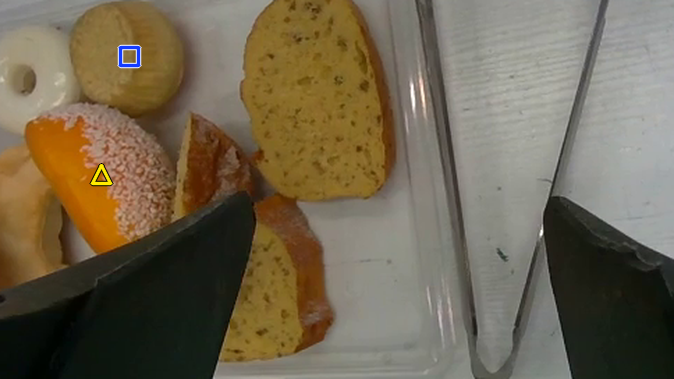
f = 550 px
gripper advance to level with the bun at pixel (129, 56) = 14 cm
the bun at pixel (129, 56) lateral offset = left by 15 cm
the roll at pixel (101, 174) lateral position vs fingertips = left by 15 cm
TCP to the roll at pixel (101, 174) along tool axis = 7 cm
